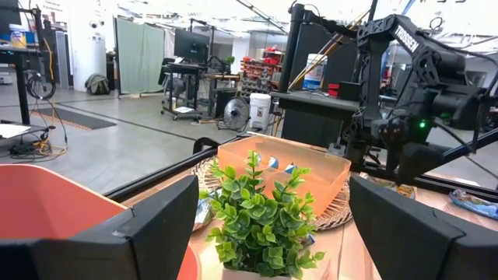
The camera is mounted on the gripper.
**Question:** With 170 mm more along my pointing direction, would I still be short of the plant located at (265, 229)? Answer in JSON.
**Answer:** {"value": false}

